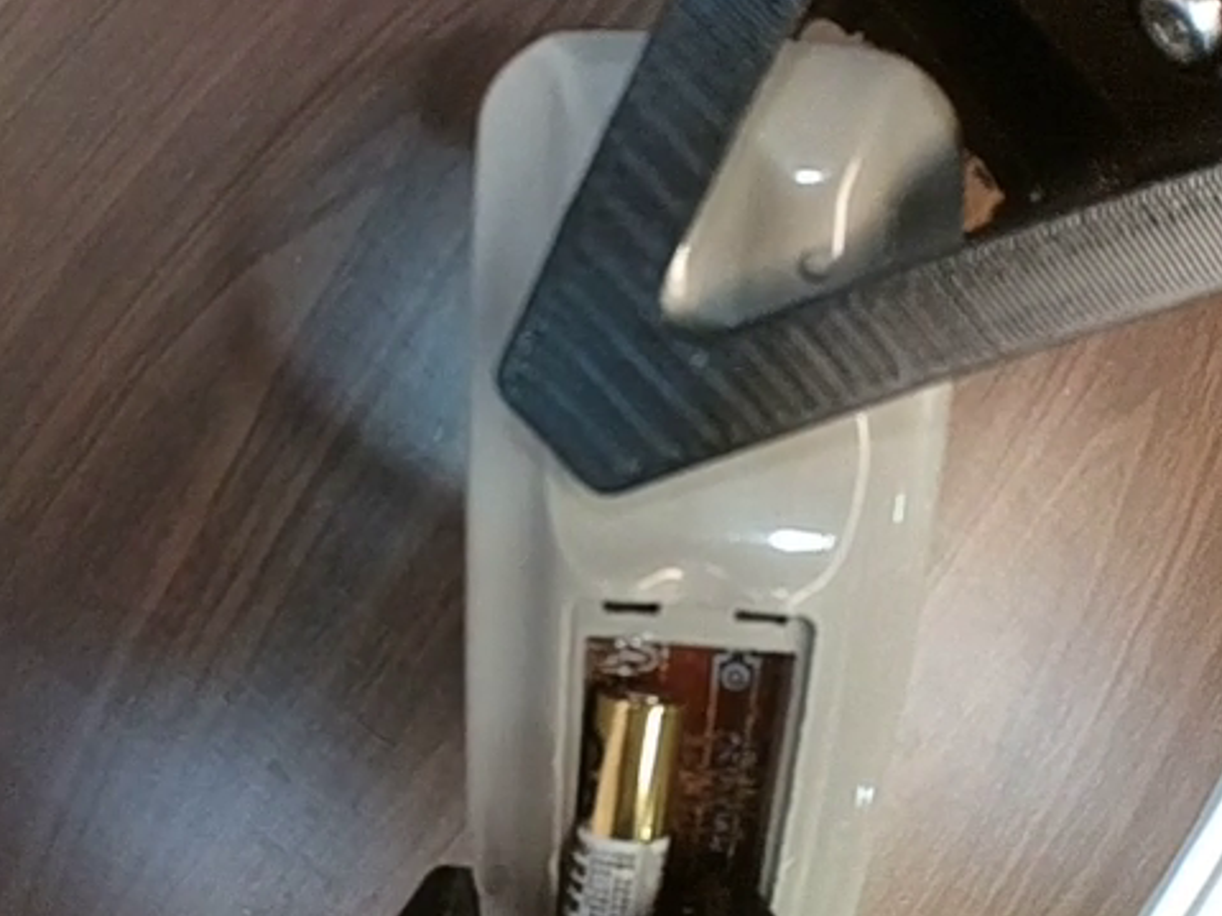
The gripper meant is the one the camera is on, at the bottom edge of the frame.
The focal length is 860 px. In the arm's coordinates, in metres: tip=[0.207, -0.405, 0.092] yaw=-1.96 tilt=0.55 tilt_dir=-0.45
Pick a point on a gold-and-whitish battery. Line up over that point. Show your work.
Gold-and-whitish battery: at (621, 843)
Going straight down, the gripper lands at: (588, 907)
Gap right in the picture ≈ 0.004 m
Gap up in the picture ≈ 0.012 m
Picture right, in the arm's axes = (cos(yaw), sin(yaw)) = (cos(-1.96), sin(-1.96)) = (-0.379, -0.925)
Picture up, in the arm's axes = (-sin(yaw), cos(yaw)) = (0.925, -0.379)
Move = gap right × picture right + gap up × picture up = 0.004 × (-0.379, -0.925) + 0.012 × (0.925, -0.379) = (0.010, -0.008) m
Target = tip + move = (0.207, -0.405) + (0.010, -0.008) = (0.217, -0.413) m
Length of the move = √(0.010² + (-0.008)²) = 0.013 m
Lined up already (within 0.02 m)? 0.013 < 0.02, so yes
